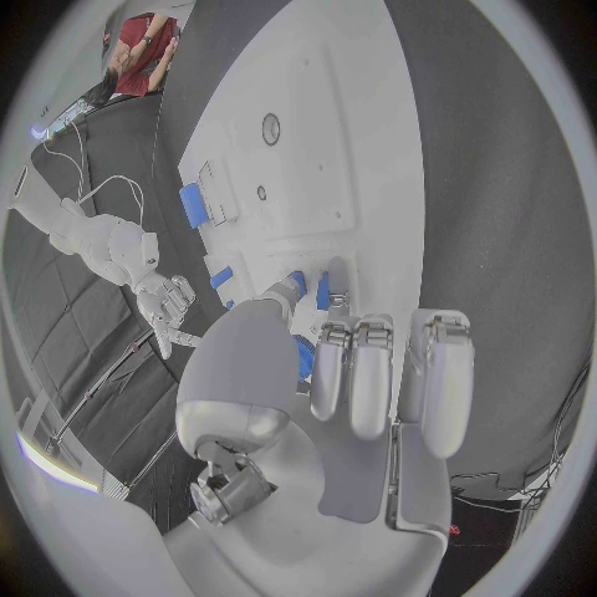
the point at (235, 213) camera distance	200 mm
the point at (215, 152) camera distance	179 mm
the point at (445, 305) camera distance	105 mm
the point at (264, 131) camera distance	120 mm
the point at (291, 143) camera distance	112 mm
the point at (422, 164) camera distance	75 mm
